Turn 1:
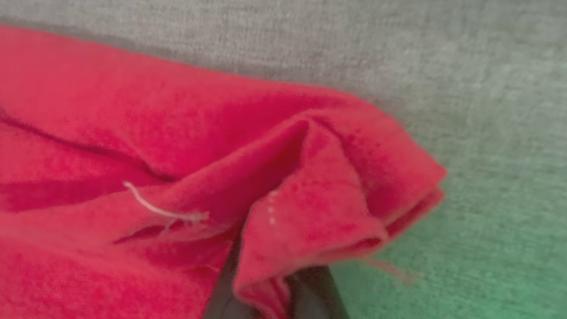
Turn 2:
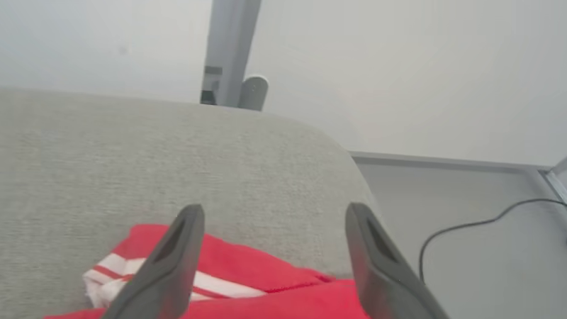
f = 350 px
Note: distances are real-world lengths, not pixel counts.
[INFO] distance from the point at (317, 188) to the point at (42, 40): 364 mm
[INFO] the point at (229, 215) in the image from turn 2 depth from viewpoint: 282 mm
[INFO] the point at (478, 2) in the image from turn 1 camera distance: 73 mm
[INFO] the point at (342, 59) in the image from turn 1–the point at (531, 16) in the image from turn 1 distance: 38 mm
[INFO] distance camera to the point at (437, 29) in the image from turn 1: 75 mm
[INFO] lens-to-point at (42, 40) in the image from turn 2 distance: 391 mm
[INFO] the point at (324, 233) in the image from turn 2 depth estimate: 304 mm
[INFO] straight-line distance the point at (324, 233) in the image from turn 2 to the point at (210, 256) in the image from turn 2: 113 mm
